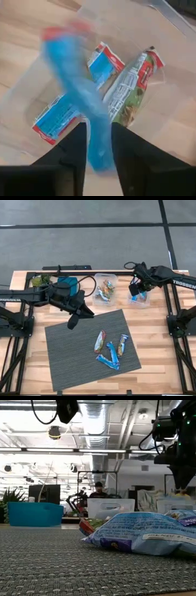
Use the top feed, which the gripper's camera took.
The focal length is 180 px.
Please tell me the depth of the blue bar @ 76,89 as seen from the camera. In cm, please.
Roughly 18.5 centimeters.
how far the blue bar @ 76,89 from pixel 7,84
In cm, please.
Roughly 10.1 centimeters in a straight line.
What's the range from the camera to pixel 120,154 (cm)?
Approximately 8.8 centimeters.
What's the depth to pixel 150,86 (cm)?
About 24.3 centimeters.
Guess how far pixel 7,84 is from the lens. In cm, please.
Close to 21.9 centimeters.
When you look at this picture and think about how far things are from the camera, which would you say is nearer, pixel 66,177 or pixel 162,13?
That would be pixel 66,177.
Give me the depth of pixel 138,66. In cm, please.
Roughly 21.5 centimeters from the viewpoint.
